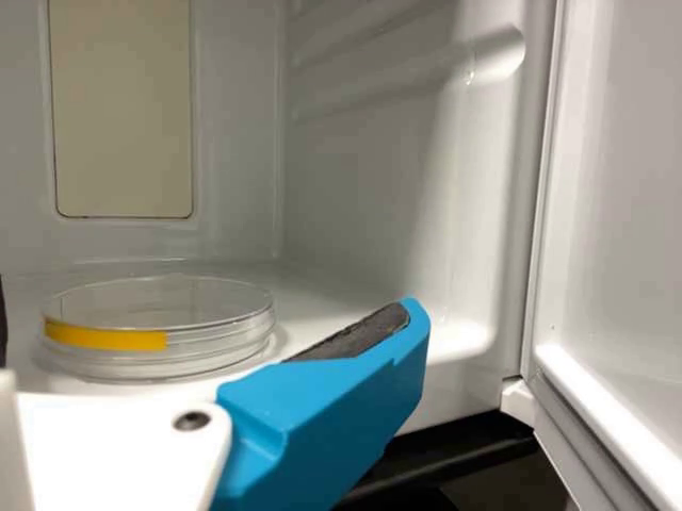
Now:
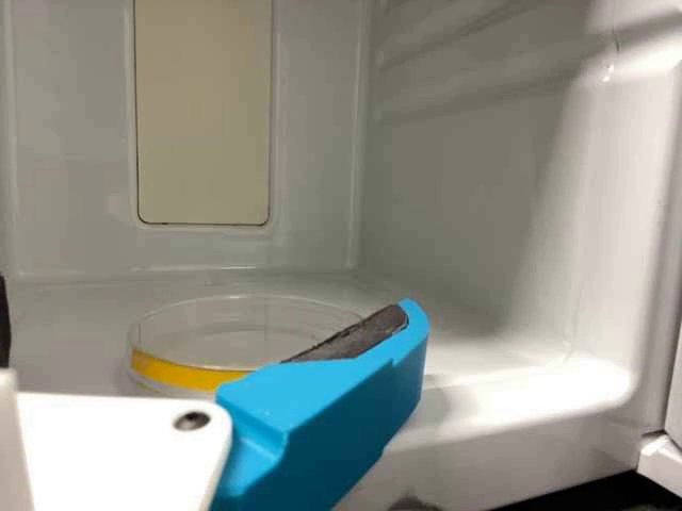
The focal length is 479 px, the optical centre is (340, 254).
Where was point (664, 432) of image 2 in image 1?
[520, 377]
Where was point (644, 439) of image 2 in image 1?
[504, 382]
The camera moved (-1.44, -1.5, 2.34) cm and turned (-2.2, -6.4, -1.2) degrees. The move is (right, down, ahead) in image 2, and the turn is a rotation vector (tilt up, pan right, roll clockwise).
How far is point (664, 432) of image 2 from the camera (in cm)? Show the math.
Same point in image 1: (520, 377)
Lens distortion: small
With the camera's turn undone = (520, 377) rotated by (2.2, 6.4, 1.2) degrees = (579, 368)
Parallax in x = 579 - 664 = -85 px
Pixels from centre = 579 - 340 = 239 px
Depth = (focal length · move right - pixels from centre · move ahead) / parallax = (479 · (-1.44) - 239 · 2.34) / (-85) = (-689.76 - 559.26) / (-85) = -1249.02 / (-85) = 14.7 cm
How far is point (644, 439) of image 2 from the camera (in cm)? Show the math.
Same point in image 1: (504, 382)
Lens distortion: small
With the camera's turn undone = (504, 382) rotated by (2.2, 6.4, 1.2) degrees = (562, 372)
Parallax in x = 562 - 644 = -82 px
Pixels from centre = 562 - 340 = 222 px
Depth = (focal length · move right - pixels from centre · move ahead) / parallax = (479 · (-1.44) - 222 · 2.34) / (-82) = (-689.76 - 519.48) / (-82) = -1209.24 / (-82) = 14.7 cm
